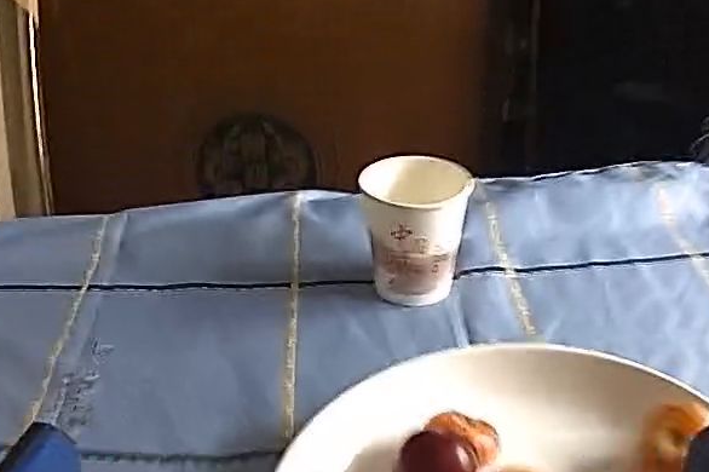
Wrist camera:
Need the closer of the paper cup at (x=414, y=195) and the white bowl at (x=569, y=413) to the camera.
the white bowl
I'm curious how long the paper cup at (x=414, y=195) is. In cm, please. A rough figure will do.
10 centimeters
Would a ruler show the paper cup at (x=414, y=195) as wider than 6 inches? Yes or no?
no
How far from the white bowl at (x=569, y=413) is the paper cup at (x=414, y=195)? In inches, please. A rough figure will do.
7 inches
